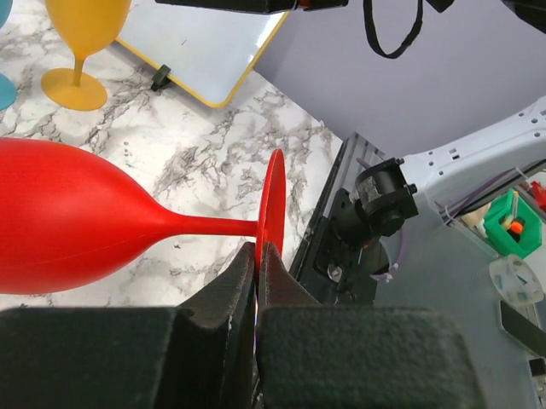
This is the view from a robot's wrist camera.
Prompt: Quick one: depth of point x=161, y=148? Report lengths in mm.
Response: approximately 461 millimetres

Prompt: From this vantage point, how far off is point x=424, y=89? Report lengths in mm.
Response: approximately 671 millimetres

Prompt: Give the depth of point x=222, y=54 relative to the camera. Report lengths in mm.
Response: approximately 513 millimetres

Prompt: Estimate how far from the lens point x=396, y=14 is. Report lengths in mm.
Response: approximately 601 millimetres

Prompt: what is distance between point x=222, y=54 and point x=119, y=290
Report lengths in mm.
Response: approximately 376 millimetres

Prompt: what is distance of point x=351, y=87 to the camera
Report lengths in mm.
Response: approximately 715 millimetres

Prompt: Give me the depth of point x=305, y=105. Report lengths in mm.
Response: approximately 767 millimetres

